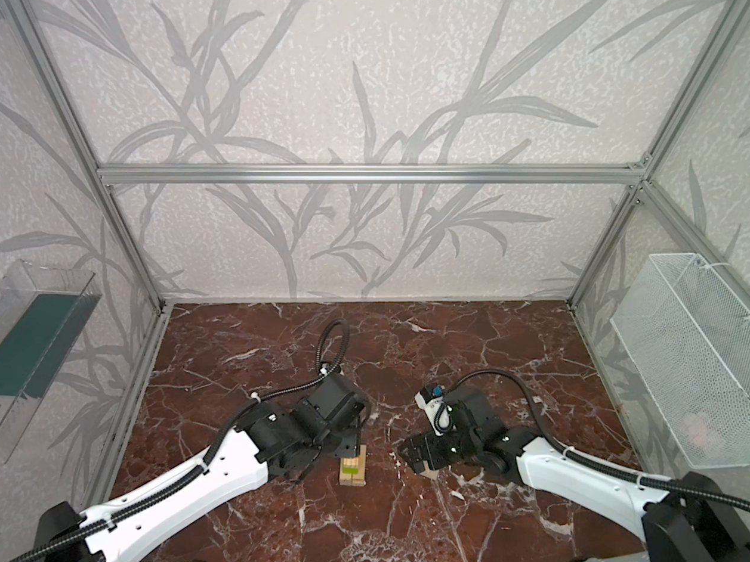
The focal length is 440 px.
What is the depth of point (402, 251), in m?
1.162
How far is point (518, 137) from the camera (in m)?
0.936
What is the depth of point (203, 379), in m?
1.077
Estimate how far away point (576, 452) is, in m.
0.570
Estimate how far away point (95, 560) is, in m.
0.397
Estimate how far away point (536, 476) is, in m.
0.599
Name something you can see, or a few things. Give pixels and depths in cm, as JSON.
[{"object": "plain wooden block", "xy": [346, 479], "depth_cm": 88.4}, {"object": "white wire mesh basket", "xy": [722, 388], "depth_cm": 64.8}]
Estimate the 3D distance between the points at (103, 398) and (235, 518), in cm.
44.5
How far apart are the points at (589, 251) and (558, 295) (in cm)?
16.0
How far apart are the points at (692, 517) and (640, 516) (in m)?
0.097
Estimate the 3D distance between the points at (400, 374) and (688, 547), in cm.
69.6
